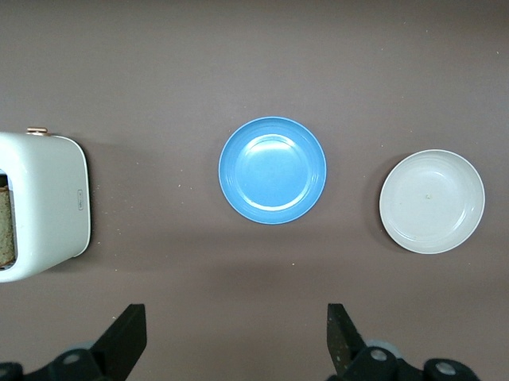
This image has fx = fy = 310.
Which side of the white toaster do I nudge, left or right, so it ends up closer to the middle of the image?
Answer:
left
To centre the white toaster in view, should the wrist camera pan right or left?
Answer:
left
